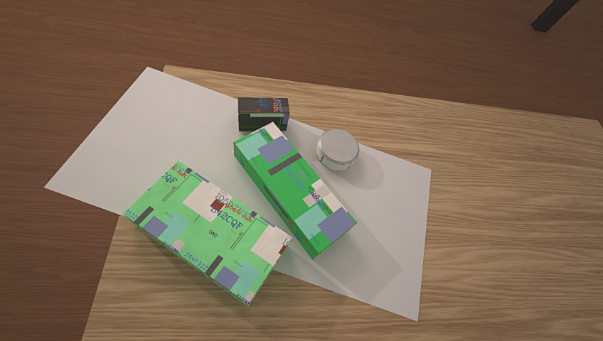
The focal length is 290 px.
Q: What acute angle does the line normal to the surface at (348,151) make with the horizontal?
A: 90°
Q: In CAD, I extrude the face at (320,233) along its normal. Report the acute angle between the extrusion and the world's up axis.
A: 0°
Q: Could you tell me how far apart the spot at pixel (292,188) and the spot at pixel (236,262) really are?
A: 15 cm
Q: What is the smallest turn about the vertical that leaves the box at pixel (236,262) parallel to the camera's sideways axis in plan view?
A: 32°
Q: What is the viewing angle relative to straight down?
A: 29°
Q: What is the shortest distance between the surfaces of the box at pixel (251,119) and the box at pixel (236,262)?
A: 14 cm
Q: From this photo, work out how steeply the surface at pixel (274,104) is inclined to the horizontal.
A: 0°
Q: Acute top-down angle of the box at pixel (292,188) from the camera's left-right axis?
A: 52°
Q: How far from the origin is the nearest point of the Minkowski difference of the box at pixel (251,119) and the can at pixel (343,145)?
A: 7 cm
